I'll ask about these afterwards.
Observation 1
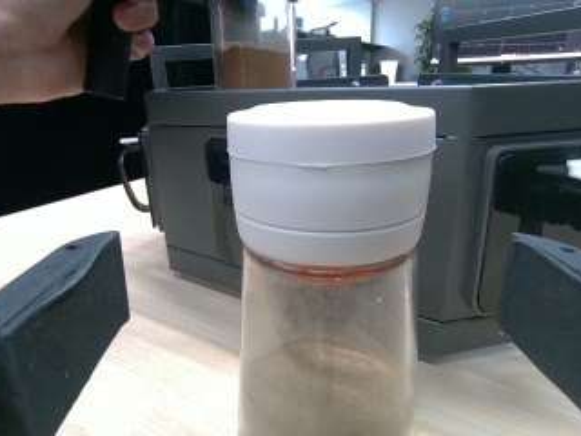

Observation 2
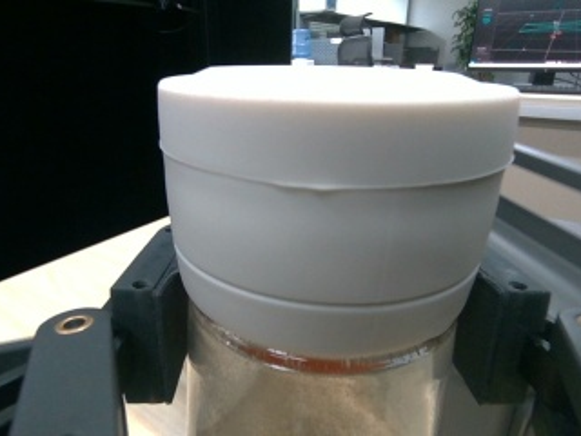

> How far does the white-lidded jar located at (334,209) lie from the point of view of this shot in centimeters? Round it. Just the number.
5
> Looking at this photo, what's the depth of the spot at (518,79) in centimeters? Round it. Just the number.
208
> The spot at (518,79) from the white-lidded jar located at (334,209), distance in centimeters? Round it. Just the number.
245
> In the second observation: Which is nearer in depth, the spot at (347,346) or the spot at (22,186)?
spot at (347,346)
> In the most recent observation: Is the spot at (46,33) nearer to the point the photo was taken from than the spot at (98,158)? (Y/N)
Y.
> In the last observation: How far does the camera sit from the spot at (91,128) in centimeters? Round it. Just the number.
138
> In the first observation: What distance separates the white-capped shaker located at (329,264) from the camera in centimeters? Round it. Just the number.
10
